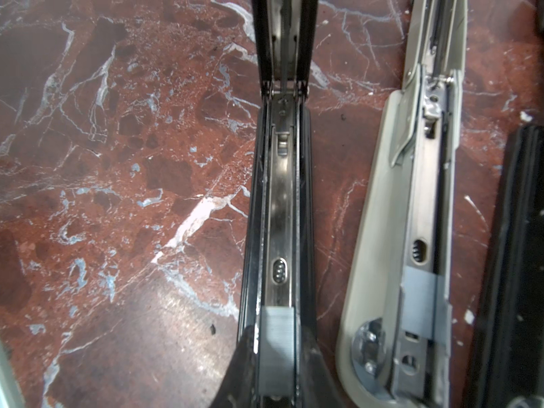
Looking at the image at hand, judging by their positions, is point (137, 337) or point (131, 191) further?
point (131, 191)

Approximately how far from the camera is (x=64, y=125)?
0.534ft

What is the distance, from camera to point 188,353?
110 mm

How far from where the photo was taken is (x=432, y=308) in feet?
0.27

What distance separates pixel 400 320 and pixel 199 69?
0.18m

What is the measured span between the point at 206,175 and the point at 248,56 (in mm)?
91

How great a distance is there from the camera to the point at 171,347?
112 mm

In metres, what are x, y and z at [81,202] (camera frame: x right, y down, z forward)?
(-0.117, -0.001, 0.142)

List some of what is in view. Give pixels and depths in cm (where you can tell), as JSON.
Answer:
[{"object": "black stapler", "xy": [280, 197]}, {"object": "grey stapler", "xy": [421, 211], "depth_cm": 9.4}]

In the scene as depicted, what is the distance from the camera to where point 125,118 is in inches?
6.27

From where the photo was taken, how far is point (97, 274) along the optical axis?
127 mm

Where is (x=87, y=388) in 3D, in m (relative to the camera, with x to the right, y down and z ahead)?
(-0.088, 0.083, 0.110)

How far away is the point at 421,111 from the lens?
107 mm

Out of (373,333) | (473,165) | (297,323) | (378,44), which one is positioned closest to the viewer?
(297,323)

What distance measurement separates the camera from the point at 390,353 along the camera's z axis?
81 mm

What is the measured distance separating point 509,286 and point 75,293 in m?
0.21

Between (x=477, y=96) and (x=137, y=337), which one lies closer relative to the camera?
(x=137, y=337)

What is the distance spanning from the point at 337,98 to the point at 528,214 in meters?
0.11
